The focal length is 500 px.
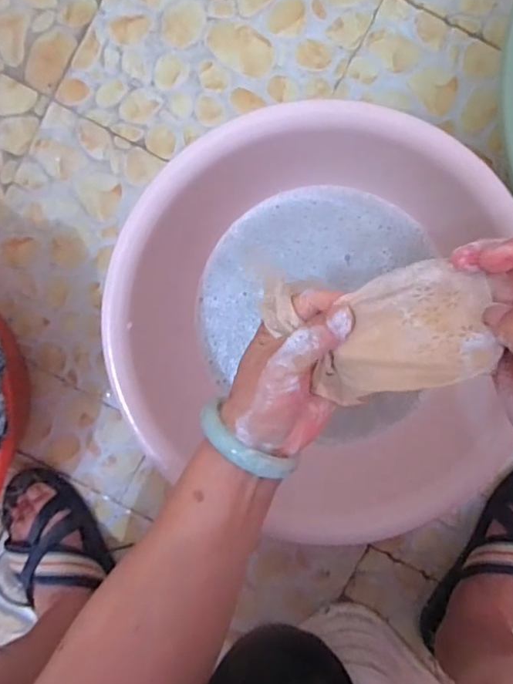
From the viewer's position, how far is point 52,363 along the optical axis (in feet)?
2.138

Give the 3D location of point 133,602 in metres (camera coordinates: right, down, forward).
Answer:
(-0.065, 0.145, 0.307)

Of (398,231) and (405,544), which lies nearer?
(398,231)

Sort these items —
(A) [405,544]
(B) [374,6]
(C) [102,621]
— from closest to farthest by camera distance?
(C) [102,621], (B) [374,6], (A) [405,544]

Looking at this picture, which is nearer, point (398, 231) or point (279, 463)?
point (279, 463)

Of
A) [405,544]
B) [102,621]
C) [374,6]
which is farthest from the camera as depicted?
[405,544]

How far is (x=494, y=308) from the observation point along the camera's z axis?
0.886 ft

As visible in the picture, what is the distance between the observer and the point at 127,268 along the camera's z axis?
474 millimetres

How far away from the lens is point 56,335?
64.4 centimetres

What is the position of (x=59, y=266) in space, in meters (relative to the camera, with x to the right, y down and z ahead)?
(-0.229, -0.095, 0.635)

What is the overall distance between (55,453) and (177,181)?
1.267ft

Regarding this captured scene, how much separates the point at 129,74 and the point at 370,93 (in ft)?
0.937

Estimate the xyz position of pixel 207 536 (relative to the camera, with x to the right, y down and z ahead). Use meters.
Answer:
(-0.025, 0.117, 0.322)

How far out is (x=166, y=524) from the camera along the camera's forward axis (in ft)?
1.062

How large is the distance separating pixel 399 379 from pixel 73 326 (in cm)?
45.4

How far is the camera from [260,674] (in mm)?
470

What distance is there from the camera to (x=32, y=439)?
66.0cm

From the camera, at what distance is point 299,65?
560 mm

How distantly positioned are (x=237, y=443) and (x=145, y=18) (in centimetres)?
52.6

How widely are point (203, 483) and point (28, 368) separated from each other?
1.319 feet

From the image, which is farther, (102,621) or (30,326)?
(30,326)

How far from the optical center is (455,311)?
27.1 cm

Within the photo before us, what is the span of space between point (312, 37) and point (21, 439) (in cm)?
59.0
